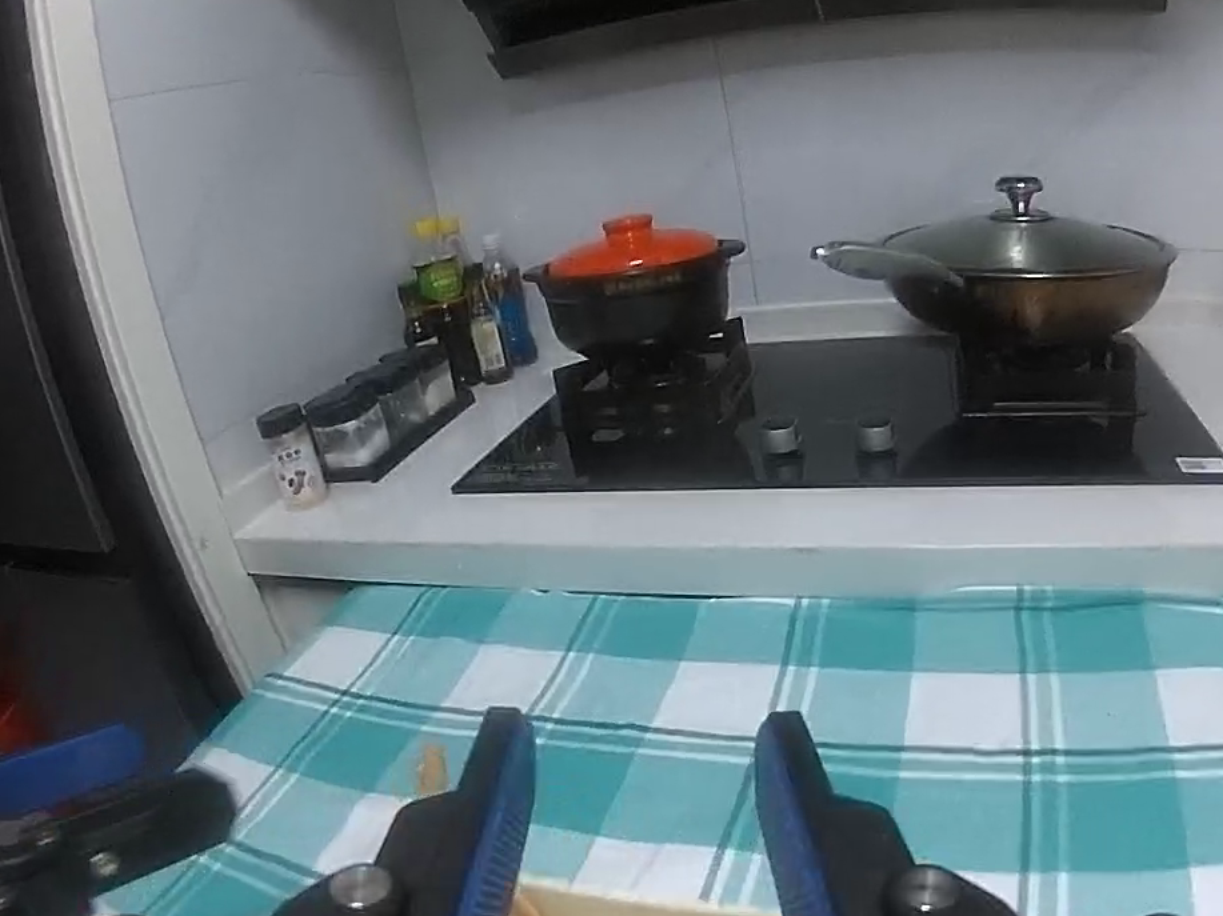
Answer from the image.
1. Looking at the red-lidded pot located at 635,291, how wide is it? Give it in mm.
200 mm
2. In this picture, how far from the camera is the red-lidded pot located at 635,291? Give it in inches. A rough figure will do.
32 in
